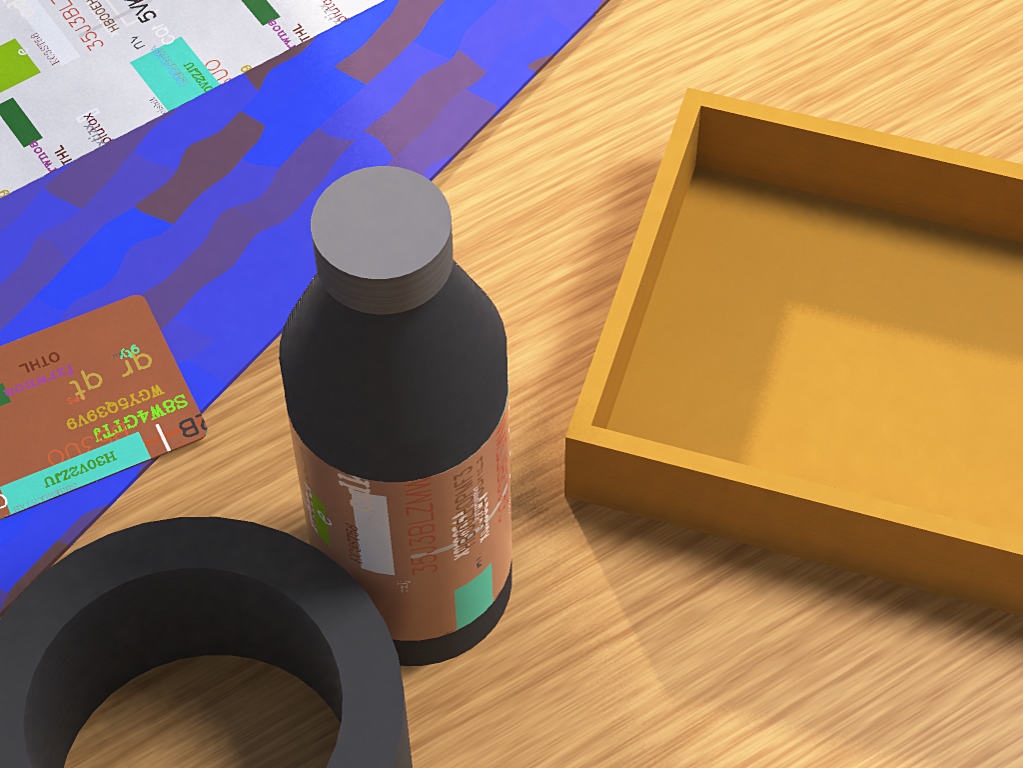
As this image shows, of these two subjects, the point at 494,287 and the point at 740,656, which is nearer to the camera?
the point at 740,656

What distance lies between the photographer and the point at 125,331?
26.66 inches

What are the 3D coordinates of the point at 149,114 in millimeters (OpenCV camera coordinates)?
(-111, -82, 722)

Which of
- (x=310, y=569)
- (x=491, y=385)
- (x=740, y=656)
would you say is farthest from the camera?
(x=740, y=656)

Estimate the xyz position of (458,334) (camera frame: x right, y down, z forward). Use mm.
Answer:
(-12, -11, 522)

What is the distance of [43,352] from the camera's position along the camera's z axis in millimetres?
674

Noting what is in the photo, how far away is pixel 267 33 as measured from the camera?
739mm

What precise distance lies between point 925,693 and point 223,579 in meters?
0.185

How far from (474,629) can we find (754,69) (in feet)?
0.707

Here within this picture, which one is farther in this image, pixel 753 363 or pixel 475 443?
pixel 753 363

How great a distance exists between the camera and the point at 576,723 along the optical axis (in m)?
0.612

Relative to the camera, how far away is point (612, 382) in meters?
0.647

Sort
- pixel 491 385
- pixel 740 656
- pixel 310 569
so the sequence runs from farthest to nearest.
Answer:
pixel 740 656 → pixel 310 569 → pixel 491 385

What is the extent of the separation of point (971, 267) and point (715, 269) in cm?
7.4

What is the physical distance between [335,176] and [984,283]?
0.637ft

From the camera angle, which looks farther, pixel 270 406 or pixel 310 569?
pixel 270 406

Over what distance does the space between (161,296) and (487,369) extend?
0.181m

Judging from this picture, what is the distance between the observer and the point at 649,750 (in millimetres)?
608

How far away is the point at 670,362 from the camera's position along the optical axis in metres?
0.669

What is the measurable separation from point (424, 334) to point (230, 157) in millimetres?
216

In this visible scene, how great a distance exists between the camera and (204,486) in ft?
2.140

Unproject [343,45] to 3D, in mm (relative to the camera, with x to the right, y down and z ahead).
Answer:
(-52, -105, 736)

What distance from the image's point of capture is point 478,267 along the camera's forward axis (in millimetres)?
692
